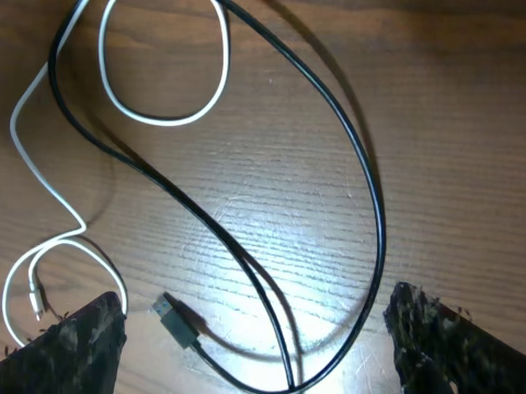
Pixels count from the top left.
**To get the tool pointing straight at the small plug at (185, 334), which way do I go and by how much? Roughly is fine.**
4 centimetres left; 12 centimetres down

